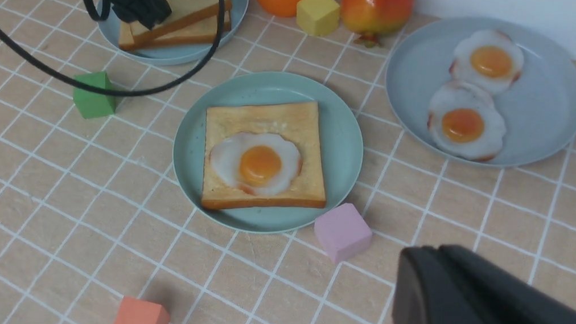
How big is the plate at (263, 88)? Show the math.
True size ≈ 18.7 cm
Edges: (173, 152), (362, 152)
Apparent size = 362 - 173 = 189 px
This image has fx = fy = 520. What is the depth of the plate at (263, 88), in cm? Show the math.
Distance from the camera = focal length · true size / apparent size = 520 · 18.7 / 189 = 51.4 cm
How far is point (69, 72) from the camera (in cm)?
61.5
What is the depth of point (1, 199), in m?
0.53
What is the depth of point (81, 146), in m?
0.56
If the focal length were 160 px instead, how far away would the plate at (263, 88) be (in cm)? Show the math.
Distance from the camera = focal length · true size / apparent size = 160 · 18.7 / 189 = 15.8 cm
